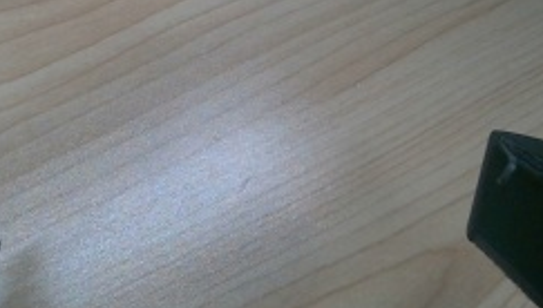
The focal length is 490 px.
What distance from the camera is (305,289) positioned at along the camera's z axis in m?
0.121

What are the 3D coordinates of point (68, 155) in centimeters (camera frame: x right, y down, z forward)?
(-5.3, 0.0, 12.0)

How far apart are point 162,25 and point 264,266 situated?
0.080 meters

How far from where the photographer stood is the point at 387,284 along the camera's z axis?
12.7cm

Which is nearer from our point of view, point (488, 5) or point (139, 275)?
point (139, 275)

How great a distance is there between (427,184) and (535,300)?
0.063 meters

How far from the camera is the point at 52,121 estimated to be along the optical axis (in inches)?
4.87

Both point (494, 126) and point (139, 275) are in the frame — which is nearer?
point (139, 275)

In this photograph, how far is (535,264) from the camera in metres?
0.082

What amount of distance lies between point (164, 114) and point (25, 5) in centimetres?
5.7

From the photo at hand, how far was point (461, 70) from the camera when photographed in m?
0.170

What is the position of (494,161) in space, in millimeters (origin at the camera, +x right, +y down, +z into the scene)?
(36, 1, 86)

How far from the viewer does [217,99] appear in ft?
0.461

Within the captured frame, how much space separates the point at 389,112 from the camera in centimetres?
15.4

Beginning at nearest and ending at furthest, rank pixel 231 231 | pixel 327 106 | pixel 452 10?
pixel 231 231
pixel 327 106
pixel 452 10

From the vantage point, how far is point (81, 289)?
0.106 metres

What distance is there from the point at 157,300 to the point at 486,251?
0.068 metres

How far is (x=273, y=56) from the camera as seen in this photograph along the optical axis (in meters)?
0.153

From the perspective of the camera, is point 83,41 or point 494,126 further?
point 494,126

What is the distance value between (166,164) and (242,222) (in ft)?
0.083

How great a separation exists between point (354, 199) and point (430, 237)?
22mm

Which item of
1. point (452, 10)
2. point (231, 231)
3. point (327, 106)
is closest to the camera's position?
point (231, 231)

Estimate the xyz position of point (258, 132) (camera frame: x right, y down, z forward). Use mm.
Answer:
(-4, -6, 138)
